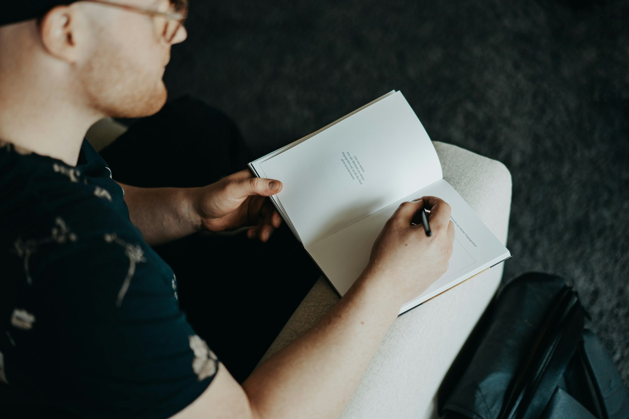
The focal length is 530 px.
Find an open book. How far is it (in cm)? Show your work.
Location: (370, 193)
Edges: (277, 150), (507, 257)
Span in the image = √((507 − 277)² + (257 − 150)²) = 254 px
Physical span ≈ 29.0 cm
Depth = focal length × physical span ÷ span in the image = 530 × 29.0 ÷ 254 = 60.5 cm
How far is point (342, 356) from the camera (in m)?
0.497
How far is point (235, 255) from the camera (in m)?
0.691
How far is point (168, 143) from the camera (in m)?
0.744
